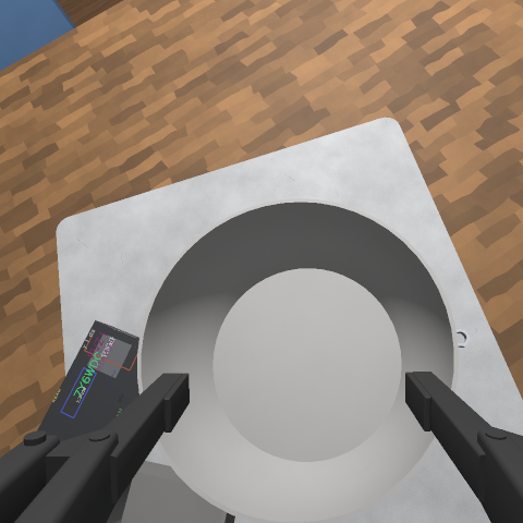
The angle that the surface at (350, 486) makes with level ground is 73 degrees.
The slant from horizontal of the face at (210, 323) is 62 degrees.
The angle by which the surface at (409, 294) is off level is 71 degrees.
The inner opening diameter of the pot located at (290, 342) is 20 centimeters.
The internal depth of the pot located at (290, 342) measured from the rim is 8 centimeters.
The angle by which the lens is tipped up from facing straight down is 23 degrees.
